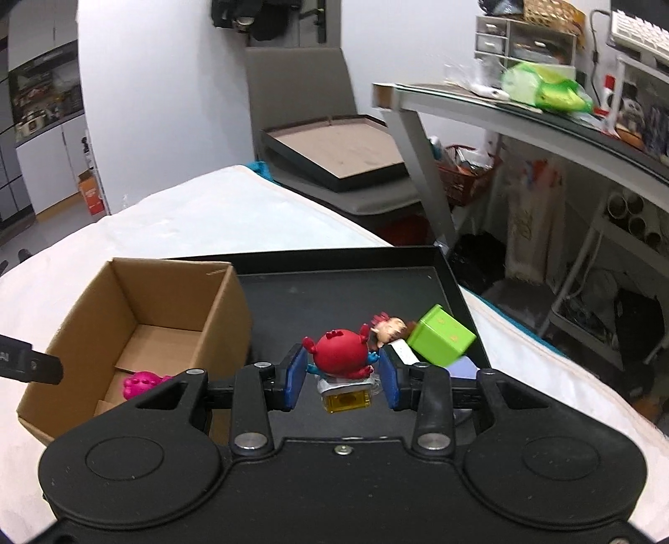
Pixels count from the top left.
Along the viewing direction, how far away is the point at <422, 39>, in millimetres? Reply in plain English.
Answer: The point at <422, 39> is at a depth of 696 millimetres.
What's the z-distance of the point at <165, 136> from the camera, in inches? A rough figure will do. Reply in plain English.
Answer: The point at <165, 136> appears at a camera distance of 51 inches.
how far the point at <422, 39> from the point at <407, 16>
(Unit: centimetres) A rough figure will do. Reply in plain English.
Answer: The actual distance between the point at <422, 39> and the point at <407, 16> is close to 10 centimetres.
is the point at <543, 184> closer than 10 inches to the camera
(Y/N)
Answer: N.
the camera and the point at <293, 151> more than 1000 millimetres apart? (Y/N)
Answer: N.
